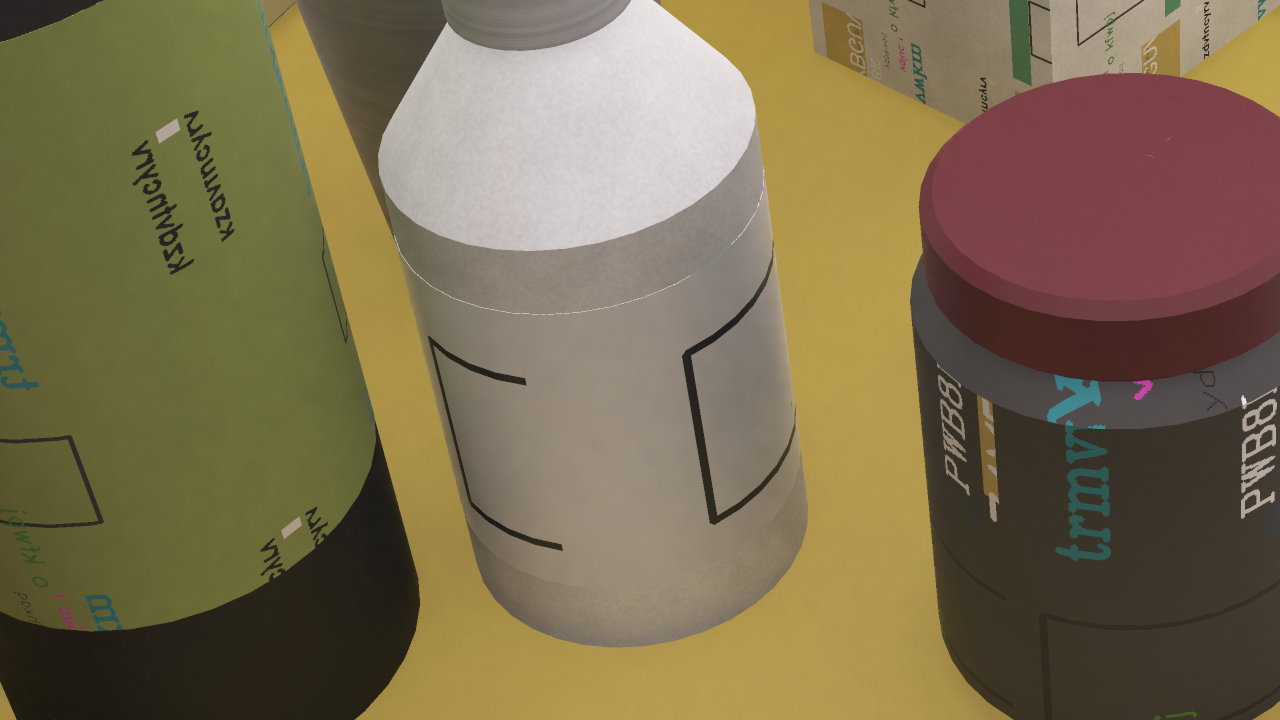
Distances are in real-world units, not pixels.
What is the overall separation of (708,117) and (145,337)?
0.093 meters

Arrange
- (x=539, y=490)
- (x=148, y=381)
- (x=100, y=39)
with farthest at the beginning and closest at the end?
(x=539, y=490) → (x=148, y=381) → (x=100, y=39)

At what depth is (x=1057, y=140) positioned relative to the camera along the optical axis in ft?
1.291

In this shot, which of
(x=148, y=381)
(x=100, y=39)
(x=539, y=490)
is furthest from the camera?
(x=539, y=490)

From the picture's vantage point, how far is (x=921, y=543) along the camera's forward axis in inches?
18.40

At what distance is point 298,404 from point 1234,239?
0.481ft

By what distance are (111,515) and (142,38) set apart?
0.081 metres

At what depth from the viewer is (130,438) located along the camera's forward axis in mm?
396

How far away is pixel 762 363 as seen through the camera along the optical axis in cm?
43.6

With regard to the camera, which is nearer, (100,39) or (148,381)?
(100,39)

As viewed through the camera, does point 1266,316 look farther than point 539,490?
No

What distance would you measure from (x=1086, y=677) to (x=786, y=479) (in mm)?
71

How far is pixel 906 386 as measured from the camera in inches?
19.66

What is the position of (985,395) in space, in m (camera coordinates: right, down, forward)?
(0.050, 0.005, 0.382)

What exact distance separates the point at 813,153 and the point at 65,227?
0.224 m

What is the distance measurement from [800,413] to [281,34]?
193 mm

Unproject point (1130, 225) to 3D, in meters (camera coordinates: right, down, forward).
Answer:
(0.070, -0.019, 0.376)

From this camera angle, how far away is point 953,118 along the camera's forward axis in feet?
1.845

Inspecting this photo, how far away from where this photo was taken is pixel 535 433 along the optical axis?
427 millimetres

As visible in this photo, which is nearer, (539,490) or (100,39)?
(100,39)

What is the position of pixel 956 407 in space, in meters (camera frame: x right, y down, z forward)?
(0.047, 0.007, 0.390)

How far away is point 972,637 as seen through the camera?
0.423 metres

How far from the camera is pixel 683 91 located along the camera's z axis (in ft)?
1.337
